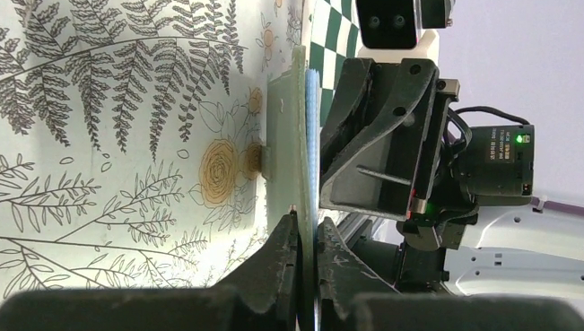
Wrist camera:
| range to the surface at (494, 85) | 73.5 centimeters |
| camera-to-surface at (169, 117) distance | 18.3 centimeters |
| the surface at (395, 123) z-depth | 21.4 centimeters |
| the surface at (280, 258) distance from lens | 9.7 centimeters |
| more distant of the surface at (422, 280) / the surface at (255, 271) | the surface at (422, 280) |
